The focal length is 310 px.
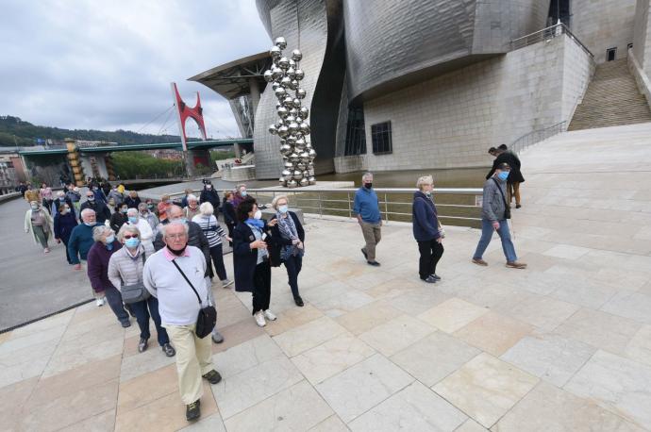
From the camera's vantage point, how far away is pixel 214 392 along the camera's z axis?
9.57 feet

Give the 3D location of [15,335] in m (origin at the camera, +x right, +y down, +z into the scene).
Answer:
(-4.72, 1.82, 4.65)

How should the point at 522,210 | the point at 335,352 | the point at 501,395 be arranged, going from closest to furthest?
the point at 501,395, the point at 335,352, the point at 522,210

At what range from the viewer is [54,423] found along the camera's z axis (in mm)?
2746

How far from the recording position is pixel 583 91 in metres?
21.1

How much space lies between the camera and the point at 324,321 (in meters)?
4.03

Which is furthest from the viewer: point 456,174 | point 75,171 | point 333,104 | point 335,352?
point 75,171

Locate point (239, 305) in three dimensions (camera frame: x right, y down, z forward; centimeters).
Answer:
(-137, 141, 484)

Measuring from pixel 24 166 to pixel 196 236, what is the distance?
9680 cm

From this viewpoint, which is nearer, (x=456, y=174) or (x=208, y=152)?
(x=456, y=174)

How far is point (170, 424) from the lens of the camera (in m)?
2.57

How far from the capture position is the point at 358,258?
6.38m

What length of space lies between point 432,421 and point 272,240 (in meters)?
2.61

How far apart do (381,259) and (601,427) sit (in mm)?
4110

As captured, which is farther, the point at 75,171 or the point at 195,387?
the point at 75,171

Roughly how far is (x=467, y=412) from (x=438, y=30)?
901 inches

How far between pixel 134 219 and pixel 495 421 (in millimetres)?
6310

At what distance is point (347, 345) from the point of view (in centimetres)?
342

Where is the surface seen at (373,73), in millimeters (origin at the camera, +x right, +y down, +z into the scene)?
(3848, -11543, 24688)

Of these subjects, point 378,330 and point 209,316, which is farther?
point 378,330

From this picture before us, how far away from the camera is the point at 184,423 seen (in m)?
2.58

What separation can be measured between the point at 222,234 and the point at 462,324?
4.32 m

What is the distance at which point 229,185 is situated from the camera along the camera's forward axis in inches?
1224
